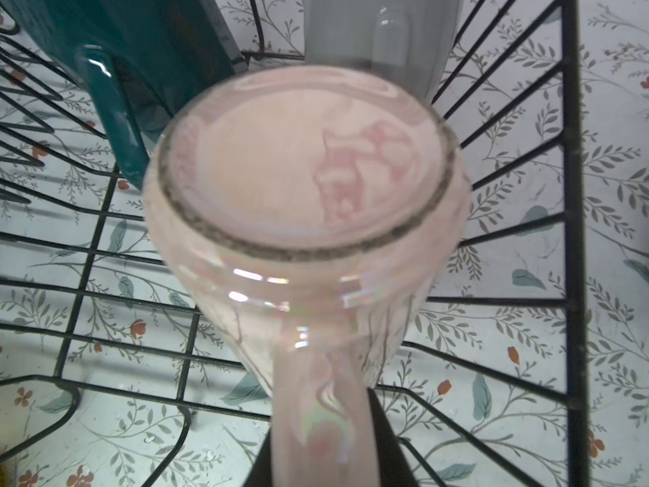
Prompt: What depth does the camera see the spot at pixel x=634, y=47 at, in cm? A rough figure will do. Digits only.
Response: 22

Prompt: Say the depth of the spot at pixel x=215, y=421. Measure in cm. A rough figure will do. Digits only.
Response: 20

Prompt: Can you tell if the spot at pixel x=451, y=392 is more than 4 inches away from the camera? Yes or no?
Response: yes

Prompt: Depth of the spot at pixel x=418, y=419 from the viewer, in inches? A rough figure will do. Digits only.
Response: 7

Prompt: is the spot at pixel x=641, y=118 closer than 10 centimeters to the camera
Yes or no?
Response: no

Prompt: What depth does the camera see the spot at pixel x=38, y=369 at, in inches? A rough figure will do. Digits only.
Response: 8

